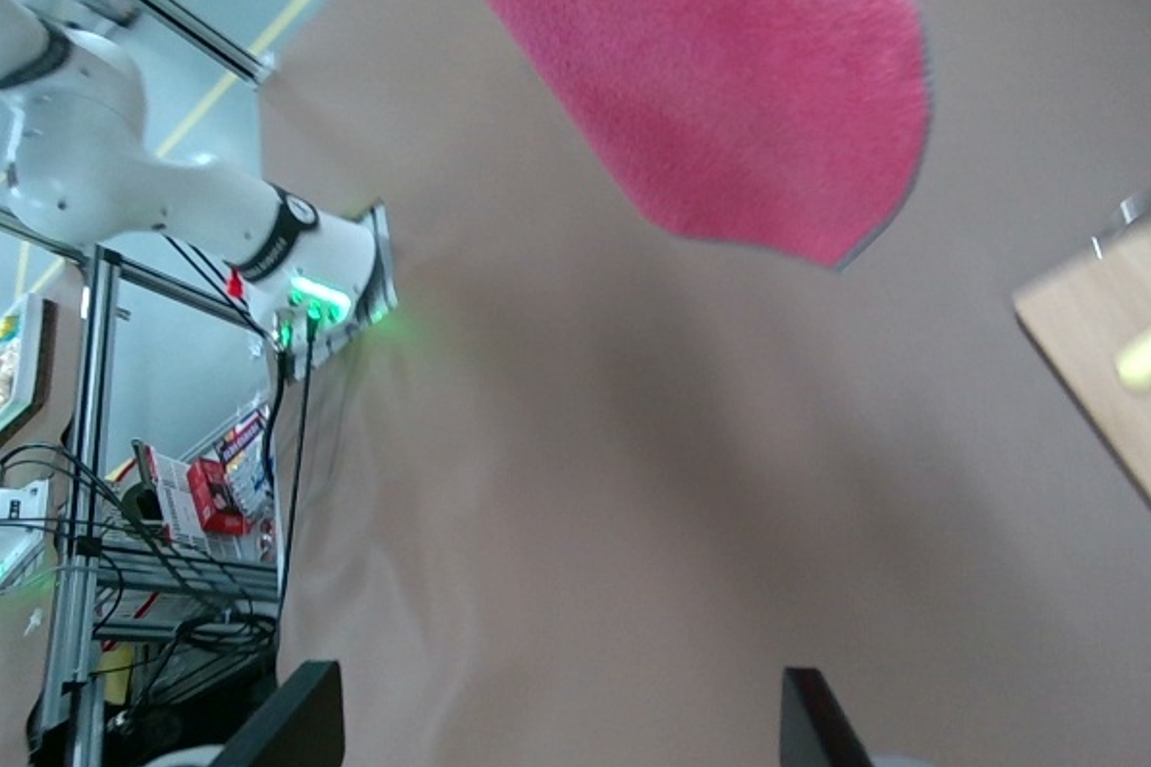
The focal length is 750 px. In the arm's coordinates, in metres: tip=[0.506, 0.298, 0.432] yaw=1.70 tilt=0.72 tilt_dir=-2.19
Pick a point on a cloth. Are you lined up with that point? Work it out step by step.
Cloth: pixel (731, 81)
Where the gripper would land if it went straight down: (944, 678)
Error right in the image ≈ 0.062 m, ignoring height (the point only appears left of the landing spot because of the viewpoint)
Error up in the image ≈ 0.108 m
Image right, in the arm's axes = (cos(yaw), sin(yaw)) = (cos(1.70), sin(1.70)) = (-0.129, 0.992)
Image up, in the arm's axes = (-sin(yaw), cos(yaw)) = (-0.992, -0.129)
Move = error right × image right + error up × image up = 0.062 × (-0.129, 0.992) + 0.108 × (-0.992, -0.129) = (-0.115, 0.048) m
Goal = tip + move = (0.506, 0.298) + (-0.115, 0.048) = (0.391, 0.346) m
Length of the move = √((-0.115)² + 0.048²) = 0.125 m
Lined up (within 0.02 m)? 0.125 ≥ 0.02, so no
